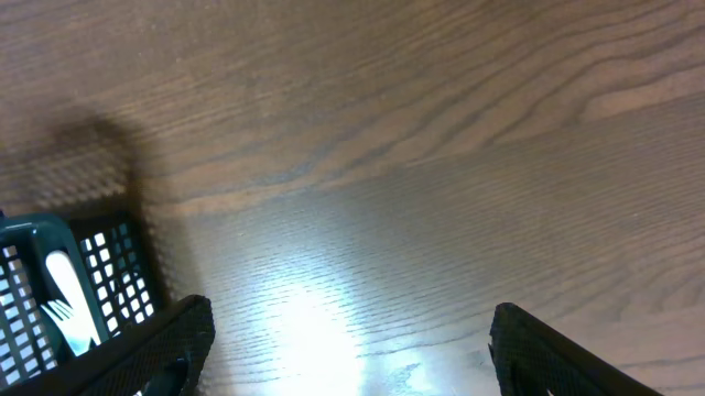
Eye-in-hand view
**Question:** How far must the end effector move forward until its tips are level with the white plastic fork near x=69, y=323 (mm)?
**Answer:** 174

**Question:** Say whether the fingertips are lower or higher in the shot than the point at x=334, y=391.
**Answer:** higher

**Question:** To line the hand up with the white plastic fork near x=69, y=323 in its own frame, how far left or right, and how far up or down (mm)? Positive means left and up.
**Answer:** (+258, -171)

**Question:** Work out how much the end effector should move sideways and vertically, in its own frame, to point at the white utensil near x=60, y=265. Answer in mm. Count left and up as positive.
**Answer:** (+262, -118)

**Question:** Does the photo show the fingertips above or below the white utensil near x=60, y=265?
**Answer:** below

